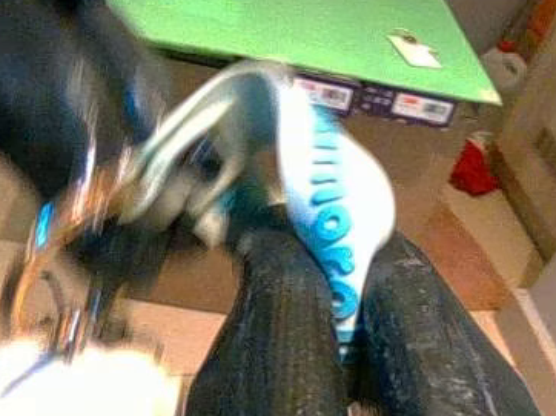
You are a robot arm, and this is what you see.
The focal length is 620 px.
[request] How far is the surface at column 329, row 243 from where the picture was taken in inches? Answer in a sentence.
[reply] The depth of the surface at column 329, row 243 is 3.0in.
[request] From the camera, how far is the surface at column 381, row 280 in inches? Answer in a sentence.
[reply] The scene depth at the surface at column 381, row 280 is 2.9in.
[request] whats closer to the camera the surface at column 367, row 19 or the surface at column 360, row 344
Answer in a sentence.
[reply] When the surface at column 367, row 19 and the surface at column 360, row 344 are compared by distance to the camera, the closer is the surface at column 360, row 344.
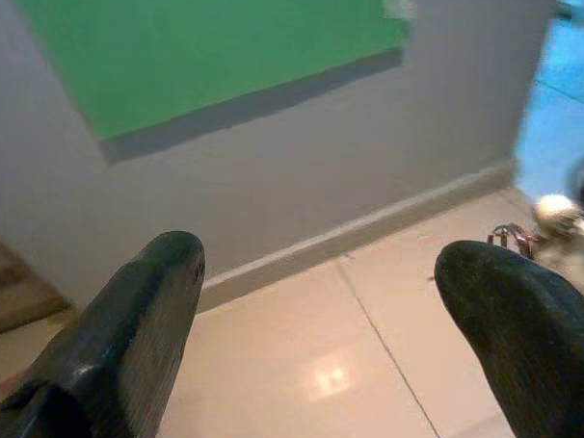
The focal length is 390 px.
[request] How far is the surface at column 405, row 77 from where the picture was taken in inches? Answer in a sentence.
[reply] The depth of the surface at column 405, row 77 is 32.3in.
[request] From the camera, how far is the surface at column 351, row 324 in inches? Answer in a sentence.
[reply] The scene depth at the surface at column 351, row 324 is 37.7in.
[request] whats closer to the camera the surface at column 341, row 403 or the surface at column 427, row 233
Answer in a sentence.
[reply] When the surface at column 341, row 403 and the surface at column 427, row 233 are compared by distance to the camera, the closer is the surface at column 341, row 403.
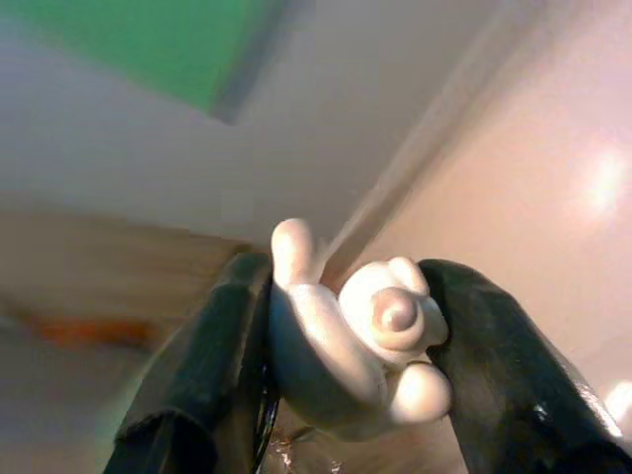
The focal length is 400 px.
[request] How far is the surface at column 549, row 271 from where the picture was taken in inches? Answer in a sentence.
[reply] The depth of the surface at column 549, row 271 is 29.8in.
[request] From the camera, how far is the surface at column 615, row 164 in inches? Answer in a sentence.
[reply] The scene depth at the surface at column 615, row 164 is 28.6in.
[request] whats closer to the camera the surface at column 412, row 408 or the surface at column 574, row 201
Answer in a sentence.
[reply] When the surface at column 412, row 408 and the surface at column 574, row 201 are compared by distance to the camera, the closer is the surface at column 412, row 408.
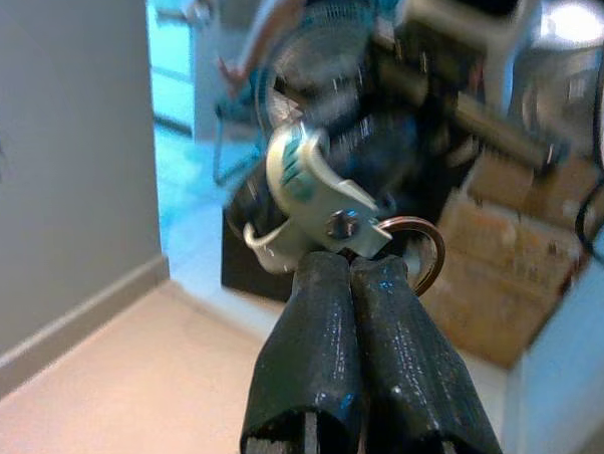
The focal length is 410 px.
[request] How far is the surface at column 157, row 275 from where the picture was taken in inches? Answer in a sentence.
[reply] The depth of the surface at column 157, row 275 is 49.2in.
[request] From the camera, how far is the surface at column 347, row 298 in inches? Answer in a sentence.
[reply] The scene depth at the surface at column 347, row 298 is 2.9in.
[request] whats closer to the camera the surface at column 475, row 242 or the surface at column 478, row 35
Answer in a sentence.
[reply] When the surface at column 475, row 242 and the surface at column 478, row 35 are compared by distance to the camera, the closer is the surface at column 478, row 35.
